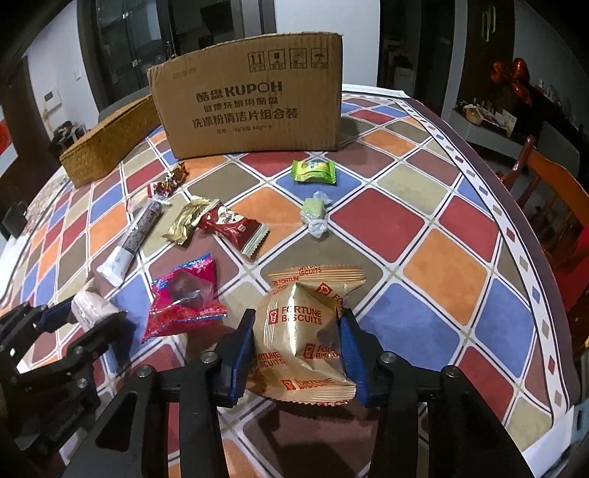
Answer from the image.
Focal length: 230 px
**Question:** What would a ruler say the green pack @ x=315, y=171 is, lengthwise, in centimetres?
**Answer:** 4.7 centimeters.

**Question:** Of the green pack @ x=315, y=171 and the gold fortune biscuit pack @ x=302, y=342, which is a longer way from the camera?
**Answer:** The green pack.

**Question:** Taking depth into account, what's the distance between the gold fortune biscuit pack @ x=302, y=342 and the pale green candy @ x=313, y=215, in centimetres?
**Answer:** 11.6 centimeters.

